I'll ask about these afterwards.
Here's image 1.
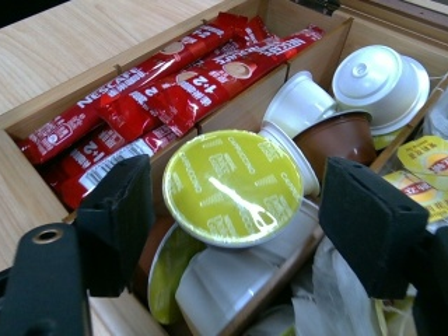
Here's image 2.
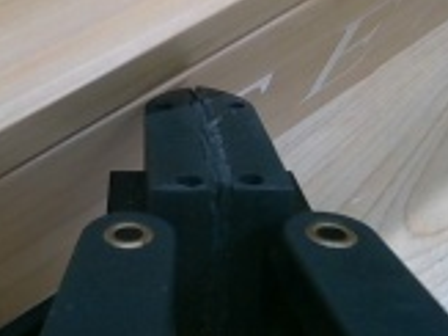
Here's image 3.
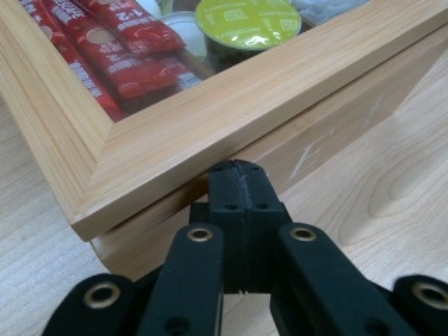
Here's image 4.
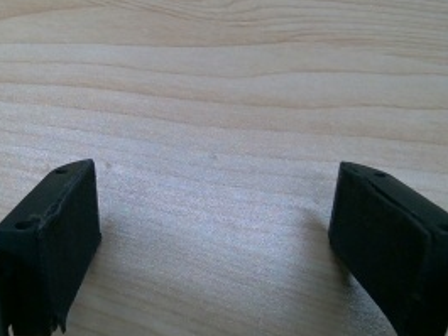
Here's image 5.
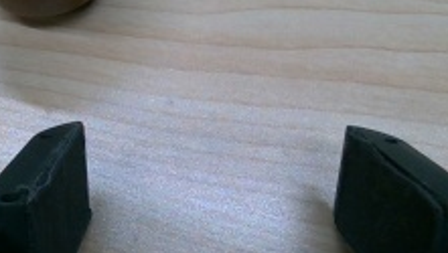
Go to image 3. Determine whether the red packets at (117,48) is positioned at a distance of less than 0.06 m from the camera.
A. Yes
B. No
B.
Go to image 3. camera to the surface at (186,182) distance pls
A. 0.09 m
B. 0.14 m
A.
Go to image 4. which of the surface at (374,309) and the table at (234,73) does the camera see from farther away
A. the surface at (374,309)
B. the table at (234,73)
B.
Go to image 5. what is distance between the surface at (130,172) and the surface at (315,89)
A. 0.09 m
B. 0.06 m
B.
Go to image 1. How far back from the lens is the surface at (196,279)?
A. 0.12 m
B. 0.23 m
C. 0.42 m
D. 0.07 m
A.
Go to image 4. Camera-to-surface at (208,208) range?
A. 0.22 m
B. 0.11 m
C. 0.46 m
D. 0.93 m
B.
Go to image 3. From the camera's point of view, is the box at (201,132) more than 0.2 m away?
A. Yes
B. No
B.
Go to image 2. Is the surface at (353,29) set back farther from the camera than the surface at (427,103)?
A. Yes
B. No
B.
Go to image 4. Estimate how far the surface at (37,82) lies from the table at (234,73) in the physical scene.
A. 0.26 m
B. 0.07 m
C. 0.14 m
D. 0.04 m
B.
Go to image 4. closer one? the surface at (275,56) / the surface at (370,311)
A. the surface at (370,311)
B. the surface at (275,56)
A.
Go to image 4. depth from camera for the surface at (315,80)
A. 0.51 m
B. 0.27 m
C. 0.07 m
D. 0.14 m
D.
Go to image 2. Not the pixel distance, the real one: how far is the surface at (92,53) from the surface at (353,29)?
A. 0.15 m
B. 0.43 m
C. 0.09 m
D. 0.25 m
C.
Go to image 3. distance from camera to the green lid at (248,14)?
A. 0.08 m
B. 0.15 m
B.
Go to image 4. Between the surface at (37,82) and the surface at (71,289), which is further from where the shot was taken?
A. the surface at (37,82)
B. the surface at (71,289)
A.
